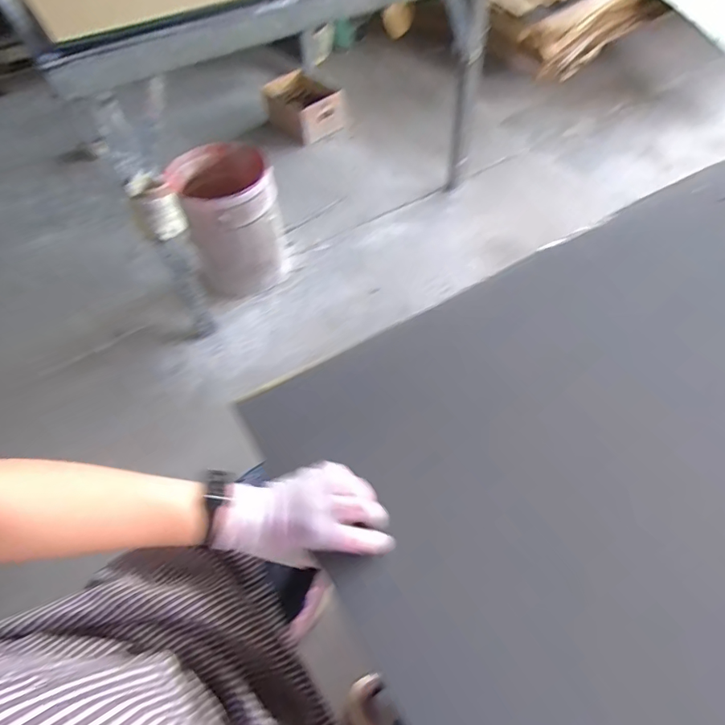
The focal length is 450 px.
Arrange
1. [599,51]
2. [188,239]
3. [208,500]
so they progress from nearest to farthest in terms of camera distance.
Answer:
[208,500] < [188,239] < [599,51]

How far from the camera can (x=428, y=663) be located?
31.72 inches

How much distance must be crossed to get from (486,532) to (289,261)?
1144 millimetres

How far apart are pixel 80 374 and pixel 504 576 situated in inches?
50.96

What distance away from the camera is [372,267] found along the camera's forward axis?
5.103ft

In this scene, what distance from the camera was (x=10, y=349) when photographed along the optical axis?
1.338 meters

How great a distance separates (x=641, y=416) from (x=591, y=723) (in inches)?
19.79

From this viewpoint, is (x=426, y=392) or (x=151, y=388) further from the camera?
(x=151, y=388)

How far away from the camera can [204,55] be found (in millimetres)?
1002

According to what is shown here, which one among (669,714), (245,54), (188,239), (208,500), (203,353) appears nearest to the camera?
(208,500)

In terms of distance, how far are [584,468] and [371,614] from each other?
48.7 cm

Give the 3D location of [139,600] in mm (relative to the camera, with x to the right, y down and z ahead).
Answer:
(-241, 258, 483)

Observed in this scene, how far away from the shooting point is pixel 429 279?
59.40 inches

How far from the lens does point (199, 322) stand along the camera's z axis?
4.547 feet

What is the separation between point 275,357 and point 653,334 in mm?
962

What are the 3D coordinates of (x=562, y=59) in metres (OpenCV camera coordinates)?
(0.961, -1.459, 2.148)

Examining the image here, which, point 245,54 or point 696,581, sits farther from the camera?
point 245,54

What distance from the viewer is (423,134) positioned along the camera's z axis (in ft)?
6.289

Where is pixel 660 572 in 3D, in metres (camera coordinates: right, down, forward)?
(0.492, 0.347, 0.738)

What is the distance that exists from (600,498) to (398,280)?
3.032ft

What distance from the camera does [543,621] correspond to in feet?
2.559

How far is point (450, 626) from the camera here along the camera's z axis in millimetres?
817
